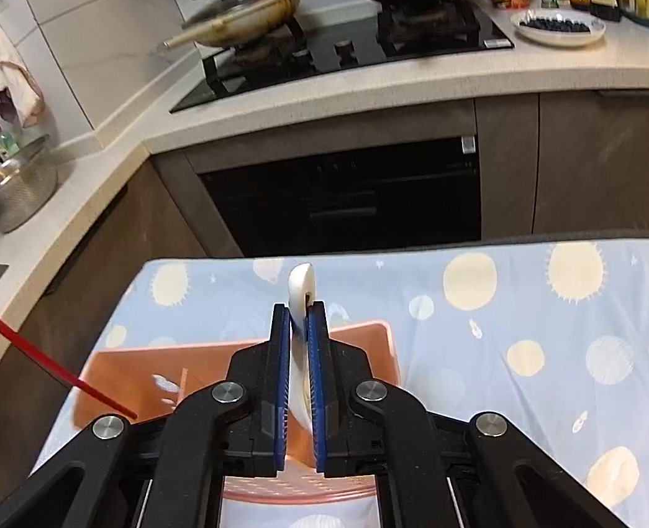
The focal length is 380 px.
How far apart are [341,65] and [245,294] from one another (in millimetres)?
511

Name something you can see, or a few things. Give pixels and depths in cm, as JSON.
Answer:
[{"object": "dotted tablecloth", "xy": [546, 333], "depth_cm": 29.4}, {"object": "white spoon", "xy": [301, 286], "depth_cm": 11.7}]

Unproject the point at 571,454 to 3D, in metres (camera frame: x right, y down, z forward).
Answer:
(0.187, 0.148, 0.220)

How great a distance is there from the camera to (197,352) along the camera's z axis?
0.678ft

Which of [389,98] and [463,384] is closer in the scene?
[463,384]

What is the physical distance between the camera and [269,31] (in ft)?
2.567

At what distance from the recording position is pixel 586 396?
0.245 meters

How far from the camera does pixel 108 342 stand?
0.423 metres

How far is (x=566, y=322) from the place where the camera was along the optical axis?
0.293m

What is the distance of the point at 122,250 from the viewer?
0.710m

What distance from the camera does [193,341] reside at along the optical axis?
1.297ft

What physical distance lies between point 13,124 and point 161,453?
1128 mm

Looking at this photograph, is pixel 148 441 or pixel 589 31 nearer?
pixel 148 441

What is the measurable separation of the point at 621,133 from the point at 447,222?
42.0cm

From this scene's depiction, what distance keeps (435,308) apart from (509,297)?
7.1cm

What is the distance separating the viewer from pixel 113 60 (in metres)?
0.787

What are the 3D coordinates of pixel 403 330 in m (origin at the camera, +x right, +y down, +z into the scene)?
(0.072, 0.061, 0.341)

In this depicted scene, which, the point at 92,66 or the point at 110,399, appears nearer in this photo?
the point at 110,399
